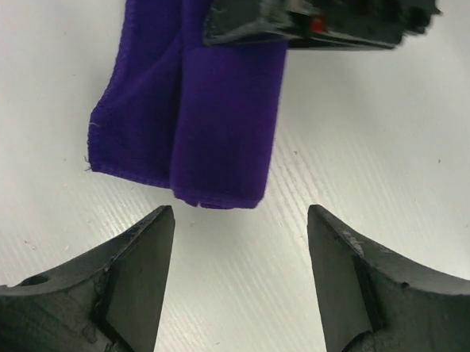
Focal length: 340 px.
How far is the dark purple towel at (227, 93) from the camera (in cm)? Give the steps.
Real size ≈ 5.5 cm
Opposite edges: (181, 92), (278, 96)
Size in the image = sqrt((278 - 181)^2 + (96 - 92)^2) = 97 px
Depth = focal length * real size / size in the image = 340 * 5.5 / 97 = 19.3 cm
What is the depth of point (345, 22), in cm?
12.8
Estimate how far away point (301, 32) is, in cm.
13.6
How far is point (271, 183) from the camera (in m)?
0.234
